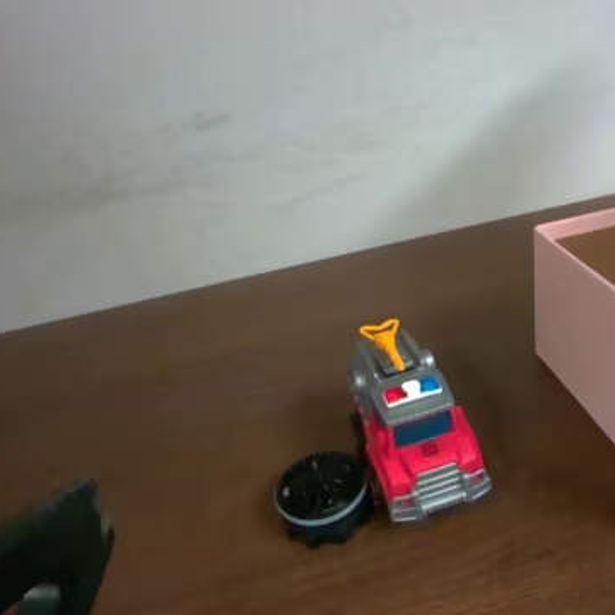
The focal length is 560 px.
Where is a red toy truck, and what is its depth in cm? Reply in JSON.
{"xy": [414, 433], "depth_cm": 28.6}
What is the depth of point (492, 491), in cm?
31.2
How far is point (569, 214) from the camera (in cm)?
63.9
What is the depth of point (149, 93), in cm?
52.6
